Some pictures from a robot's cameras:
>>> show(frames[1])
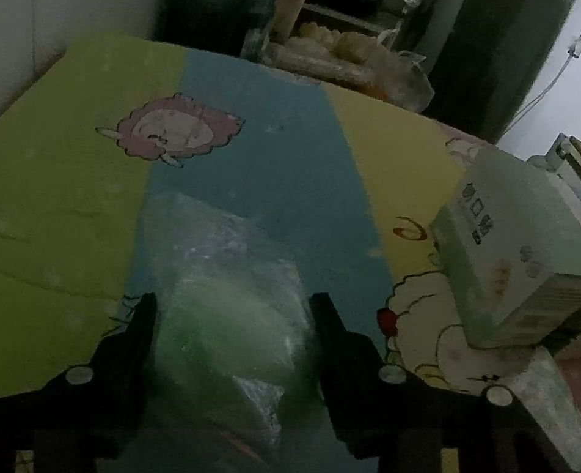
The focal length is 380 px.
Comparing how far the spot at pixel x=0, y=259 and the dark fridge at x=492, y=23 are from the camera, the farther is the dark fridge at x=492, y=23.
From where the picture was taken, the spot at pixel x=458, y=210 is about 21 centimeters away.
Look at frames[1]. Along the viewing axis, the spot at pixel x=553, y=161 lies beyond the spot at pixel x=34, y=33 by 106 centimeters.
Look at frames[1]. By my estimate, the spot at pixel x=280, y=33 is 120 centimeters from the camera.
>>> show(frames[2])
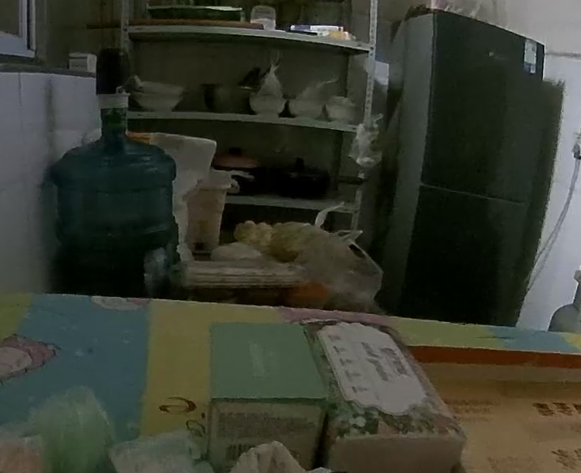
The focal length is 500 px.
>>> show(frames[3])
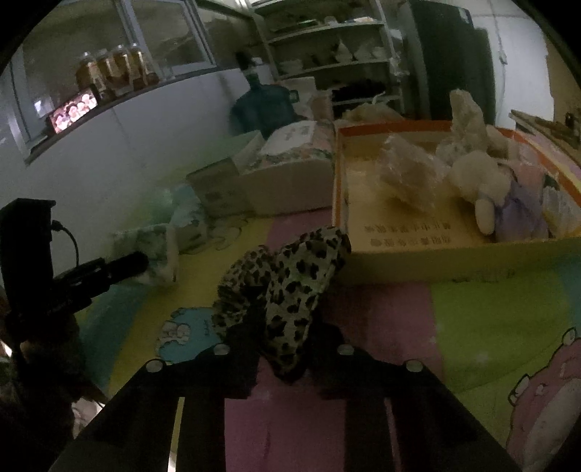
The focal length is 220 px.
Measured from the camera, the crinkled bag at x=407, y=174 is 15 centimeters away.
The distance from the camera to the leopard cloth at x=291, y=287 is 10 centimeters.
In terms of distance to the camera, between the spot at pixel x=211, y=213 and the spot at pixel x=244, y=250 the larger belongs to the spot at pixel x=211, y=213.
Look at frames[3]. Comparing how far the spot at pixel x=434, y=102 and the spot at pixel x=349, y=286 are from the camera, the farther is the spot at pixel x=434, y=102.
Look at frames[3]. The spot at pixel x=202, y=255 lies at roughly 22 centimeters from the camera.
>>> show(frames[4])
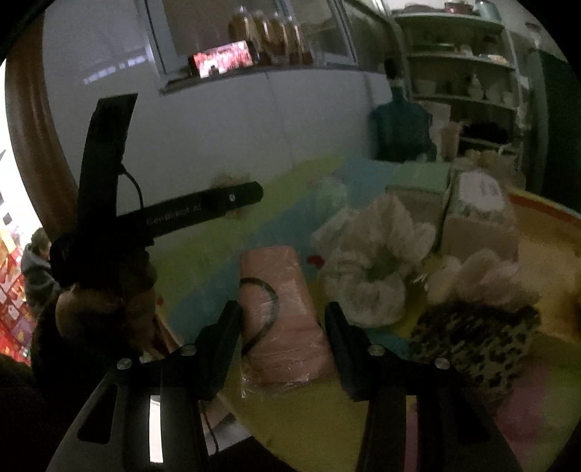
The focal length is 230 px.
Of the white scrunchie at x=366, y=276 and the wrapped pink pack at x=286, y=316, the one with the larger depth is the white scrunchie.
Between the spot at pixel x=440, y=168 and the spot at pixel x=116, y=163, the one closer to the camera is the spot at pixel x=116, y=163.
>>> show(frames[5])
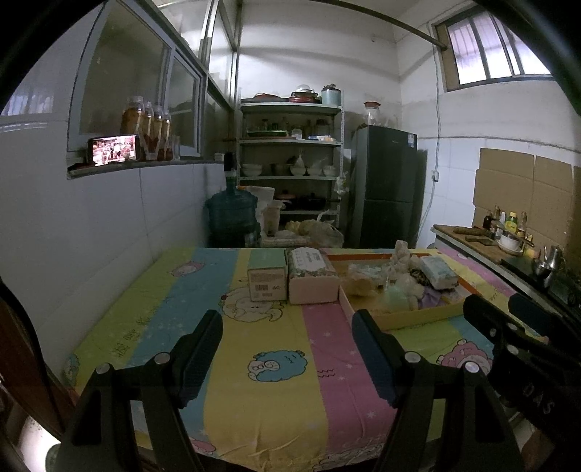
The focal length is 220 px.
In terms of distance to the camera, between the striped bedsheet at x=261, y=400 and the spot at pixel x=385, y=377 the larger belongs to the striped bedsheet at x=261, y=400.
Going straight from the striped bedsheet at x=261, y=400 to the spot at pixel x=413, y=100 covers 289 centimeters.
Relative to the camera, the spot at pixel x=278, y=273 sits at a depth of 37 centimeters.
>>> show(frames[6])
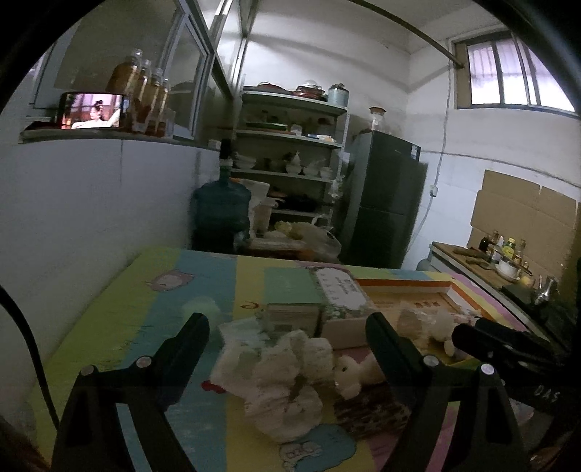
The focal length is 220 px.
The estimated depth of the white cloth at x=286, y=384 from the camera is 16 centimeters.
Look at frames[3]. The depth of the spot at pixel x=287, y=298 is 10 centimeters.
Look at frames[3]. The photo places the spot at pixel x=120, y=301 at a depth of 21 centimeters.
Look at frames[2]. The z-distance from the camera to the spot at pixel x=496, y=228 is 210 centimeters.
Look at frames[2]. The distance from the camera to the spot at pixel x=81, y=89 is 126 centimeters.
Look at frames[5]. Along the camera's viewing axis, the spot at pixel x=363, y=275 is 38 centimeters out.
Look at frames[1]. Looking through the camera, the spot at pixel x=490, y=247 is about 18 centimeters away.
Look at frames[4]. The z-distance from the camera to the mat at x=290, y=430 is 11 centimeters.
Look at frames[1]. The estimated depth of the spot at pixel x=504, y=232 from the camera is 17 centimeters.
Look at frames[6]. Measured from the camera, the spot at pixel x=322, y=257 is 117 centimeters away.
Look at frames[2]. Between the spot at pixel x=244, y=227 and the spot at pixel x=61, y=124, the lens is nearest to the spot at pixel x=61, y=124.
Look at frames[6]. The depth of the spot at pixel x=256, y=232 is 151 centimeters.
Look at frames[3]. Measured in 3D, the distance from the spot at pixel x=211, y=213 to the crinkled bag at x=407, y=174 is 21 centimeters.
